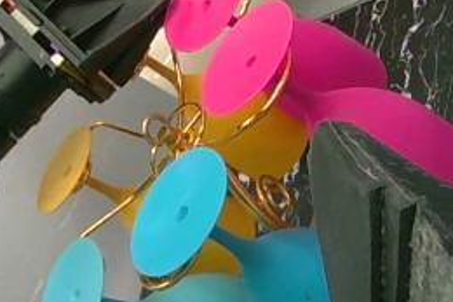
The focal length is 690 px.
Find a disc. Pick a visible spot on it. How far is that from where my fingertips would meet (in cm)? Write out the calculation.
Where the fingertips would meet: pixel (152, 133), depth: about 14.9 cm
Disc: pixel (182, 206), depth: about 37.2 cm
Forward = object depth - fingertip depth = 37.2 - 14.9 = 22.3 cm
Right of the fingertips: about 0.4 cm
Down from the fingertips: about 6.5 cm
Distance = sqrt(forward^2 + right^2 + down^2) = sqrt(22.3^2 + 0.4^2 + 6.5^2) = 23.2 cm
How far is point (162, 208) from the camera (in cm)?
38.5
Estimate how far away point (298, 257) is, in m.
0.392
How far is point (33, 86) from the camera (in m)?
0.485
